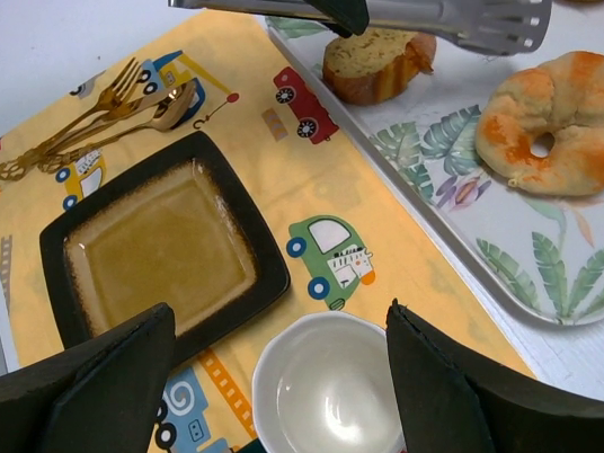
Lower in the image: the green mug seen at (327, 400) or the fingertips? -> In the image, the green mug seen at (327, 400) appears lower than the fingertips.
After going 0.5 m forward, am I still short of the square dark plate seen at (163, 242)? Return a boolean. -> False
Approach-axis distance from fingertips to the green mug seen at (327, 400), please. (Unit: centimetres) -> I'd say 1.6 cm.
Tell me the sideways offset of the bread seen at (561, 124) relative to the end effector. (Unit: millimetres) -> My estimate is 200 mm right.
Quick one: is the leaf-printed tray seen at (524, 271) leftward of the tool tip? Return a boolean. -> False
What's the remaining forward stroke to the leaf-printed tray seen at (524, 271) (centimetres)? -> 12.1 cm forward.
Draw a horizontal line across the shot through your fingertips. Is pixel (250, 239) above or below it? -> In the shot, pixel (250, 239) is above the fingertips.
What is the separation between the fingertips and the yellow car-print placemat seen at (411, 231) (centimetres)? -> About 23.4 cm straight-line.
